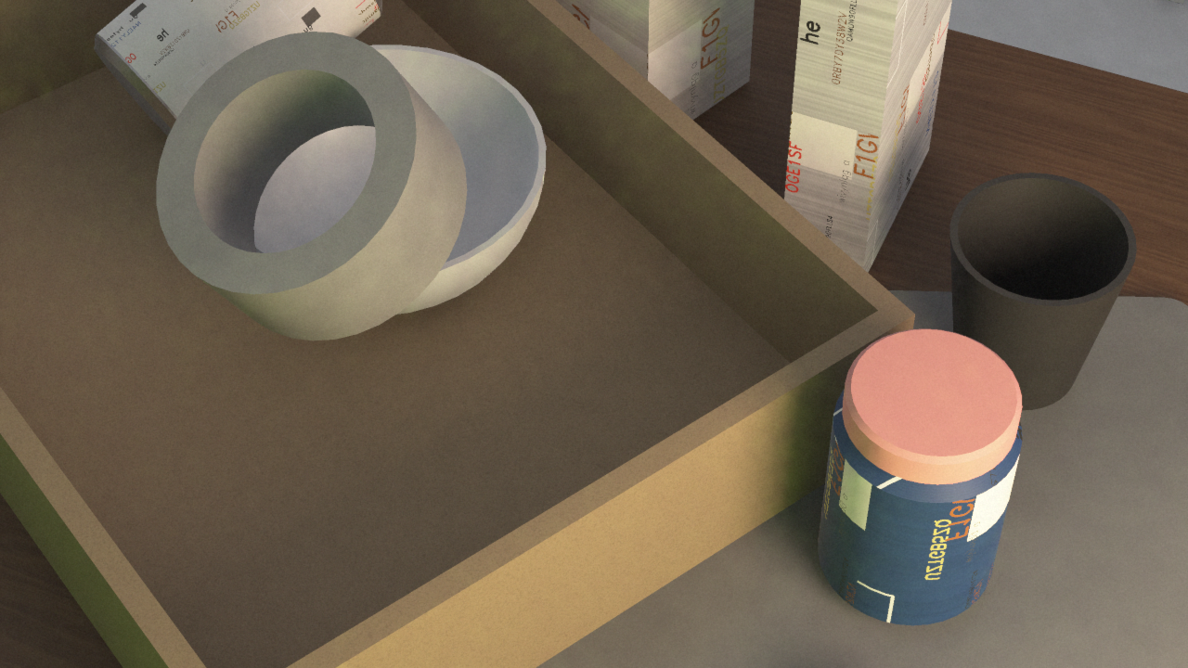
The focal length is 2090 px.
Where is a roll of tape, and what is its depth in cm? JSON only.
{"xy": [260, 134], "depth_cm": 82.6}
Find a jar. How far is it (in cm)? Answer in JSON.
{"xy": [919, 476], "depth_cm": 71.4}
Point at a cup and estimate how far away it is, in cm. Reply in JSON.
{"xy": [1039, 261], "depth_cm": 85.8}
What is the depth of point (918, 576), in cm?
75.3
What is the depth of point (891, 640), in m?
0.779
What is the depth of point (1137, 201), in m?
0.933
